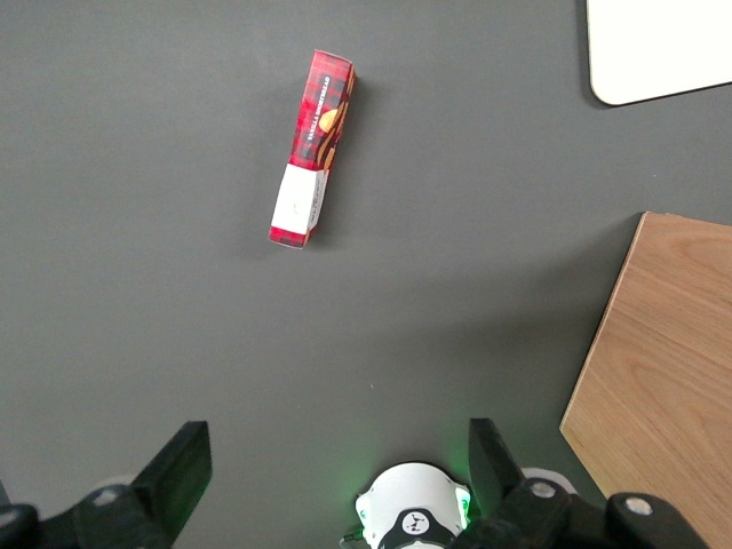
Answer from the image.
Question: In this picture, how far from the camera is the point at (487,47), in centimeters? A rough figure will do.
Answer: approximately 54 centimeters

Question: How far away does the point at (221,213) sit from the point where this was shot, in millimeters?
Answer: approximately 603 millimeters

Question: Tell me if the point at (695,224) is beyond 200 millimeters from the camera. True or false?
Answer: true

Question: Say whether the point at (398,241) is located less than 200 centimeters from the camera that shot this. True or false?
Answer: true

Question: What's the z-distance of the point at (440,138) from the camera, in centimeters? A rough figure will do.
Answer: approximately 57 centimeters

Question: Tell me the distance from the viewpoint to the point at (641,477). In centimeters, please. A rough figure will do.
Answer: approximately 50 centimeters

